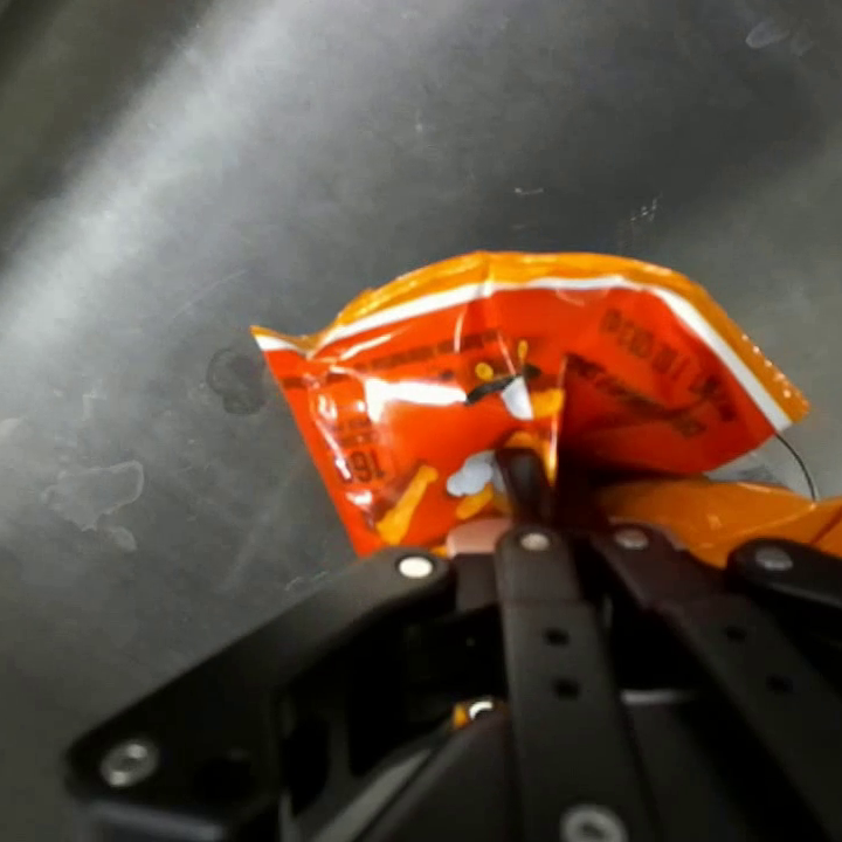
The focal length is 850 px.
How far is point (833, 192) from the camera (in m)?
0.274
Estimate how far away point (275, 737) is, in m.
0.090
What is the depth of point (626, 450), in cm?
15.8
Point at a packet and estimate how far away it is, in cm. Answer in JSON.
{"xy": [509, 346], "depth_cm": 14.8}
